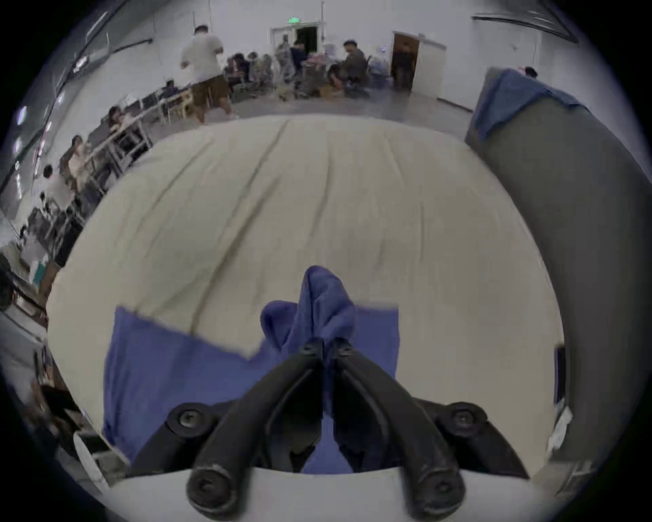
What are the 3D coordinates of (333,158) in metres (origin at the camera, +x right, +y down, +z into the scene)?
(0.024, -0.305, 0.523)

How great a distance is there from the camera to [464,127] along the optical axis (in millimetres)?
2791

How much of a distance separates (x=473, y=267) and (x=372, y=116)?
2.907 m

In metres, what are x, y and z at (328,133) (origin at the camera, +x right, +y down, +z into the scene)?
(0.008, -0.486, 0.633)

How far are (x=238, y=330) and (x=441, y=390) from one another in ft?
1.093

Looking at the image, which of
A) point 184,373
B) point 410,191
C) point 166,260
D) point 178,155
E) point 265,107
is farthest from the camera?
point 265,107

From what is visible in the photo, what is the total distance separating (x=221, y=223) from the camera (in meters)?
0.381

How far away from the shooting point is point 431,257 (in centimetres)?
34.6

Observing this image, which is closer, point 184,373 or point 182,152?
point 184,373

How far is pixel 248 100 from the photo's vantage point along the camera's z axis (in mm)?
3001

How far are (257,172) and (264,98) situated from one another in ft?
13.888

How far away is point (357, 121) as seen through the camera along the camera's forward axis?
73.5 centimetres

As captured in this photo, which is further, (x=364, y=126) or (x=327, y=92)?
(x=327, y=92)

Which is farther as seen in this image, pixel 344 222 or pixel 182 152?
pixel 182 152

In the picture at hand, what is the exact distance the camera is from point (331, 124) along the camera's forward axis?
69.3 centimetres

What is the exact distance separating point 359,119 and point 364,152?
394mm

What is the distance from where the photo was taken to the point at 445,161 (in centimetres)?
56.9

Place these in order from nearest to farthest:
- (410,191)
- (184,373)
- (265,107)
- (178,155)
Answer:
(184,373)
(410,191)
(178,155)
(265,107)

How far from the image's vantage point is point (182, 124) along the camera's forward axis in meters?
2.568

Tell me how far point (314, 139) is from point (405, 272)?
553 millimetres

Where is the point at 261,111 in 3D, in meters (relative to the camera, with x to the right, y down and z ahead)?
(-1.029, -2.396, 2.371)

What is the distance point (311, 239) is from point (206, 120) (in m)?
3.869

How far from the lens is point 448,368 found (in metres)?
0.238
